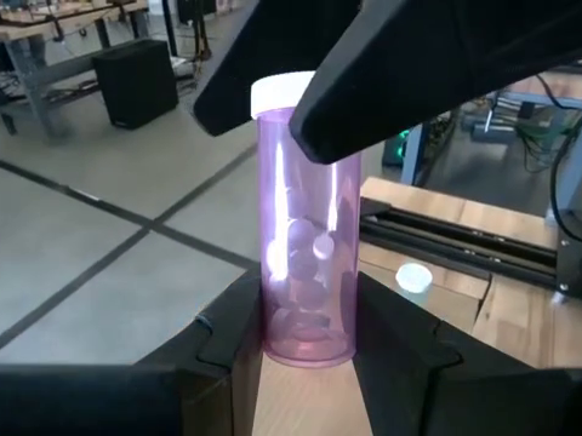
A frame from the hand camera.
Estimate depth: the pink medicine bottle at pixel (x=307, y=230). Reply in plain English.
About 9 centimeters.
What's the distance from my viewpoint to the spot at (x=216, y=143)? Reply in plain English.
294 centimeters, roughly.
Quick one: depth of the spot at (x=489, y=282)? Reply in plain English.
The camera is 59 centimeters from the spot at (x=489, y=282).
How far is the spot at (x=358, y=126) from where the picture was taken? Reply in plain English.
Estimated at 8 centimeters.
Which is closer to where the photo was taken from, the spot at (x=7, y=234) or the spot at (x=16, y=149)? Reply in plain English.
It looks like the spot at (x=7, y=234) is nearer.
